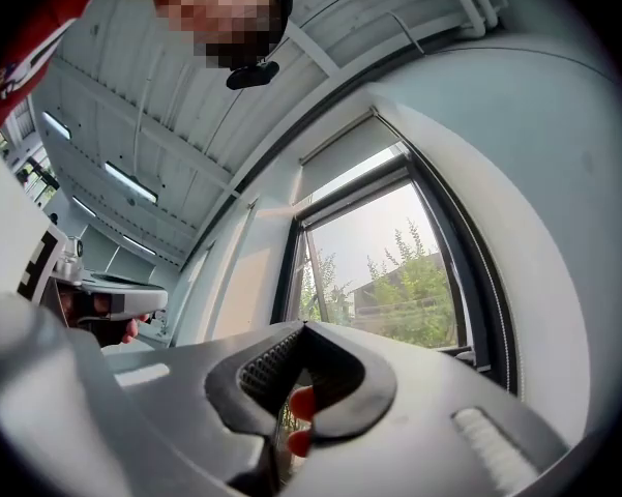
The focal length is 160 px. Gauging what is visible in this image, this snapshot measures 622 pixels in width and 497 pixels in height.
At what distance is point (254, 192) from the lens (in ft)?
5.352

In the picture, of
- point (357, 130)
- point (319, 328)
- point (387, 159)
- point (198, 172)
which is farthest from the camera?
point (198, 172)

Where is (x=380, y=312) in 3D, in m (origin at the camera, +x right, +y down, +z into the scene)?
(0.327, 0.299, 0.682)

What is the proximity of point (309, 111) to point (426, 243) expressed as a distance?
1303mm

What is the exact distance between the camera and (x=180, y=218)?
8.495 ft

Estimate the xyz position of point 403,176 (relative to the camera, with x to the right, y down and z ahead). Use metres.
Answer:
(0.426, -0.328, 0.629)

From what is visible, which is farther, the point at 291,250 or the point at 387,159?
the point at 291,250

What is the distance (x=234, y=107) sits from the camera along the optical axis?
110.3 cm

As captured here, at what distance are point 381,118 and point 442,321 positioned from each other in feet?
3.889

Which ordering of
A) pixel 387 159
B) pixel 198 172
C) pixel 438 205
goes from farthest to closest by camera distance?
pixel 198 172
pixel 387 159
pixel 438 205

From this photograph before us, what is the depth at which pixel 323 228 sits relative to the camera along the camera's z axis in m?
0.949

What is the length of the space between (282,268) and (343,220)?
43.1cm

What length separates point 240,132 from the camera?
4.356 feet

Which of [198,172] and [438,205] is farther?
[198,172]

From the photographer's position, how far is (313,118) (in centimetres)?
107.5

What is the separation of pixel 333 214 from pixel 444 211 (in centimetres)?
56.8

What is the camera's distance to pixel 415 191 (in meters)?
0.626

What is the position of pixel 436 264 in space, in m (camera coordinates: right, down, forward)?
(0.527, 0.069, 0.565)

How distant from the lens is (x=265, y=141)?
1257mm

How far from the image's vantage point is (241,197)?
1.736 m

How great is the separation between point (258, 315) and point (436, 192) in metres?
0.802

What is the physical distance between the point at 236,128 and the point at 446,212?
1.878 meters

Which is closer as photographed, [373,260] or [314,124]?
[373,260]
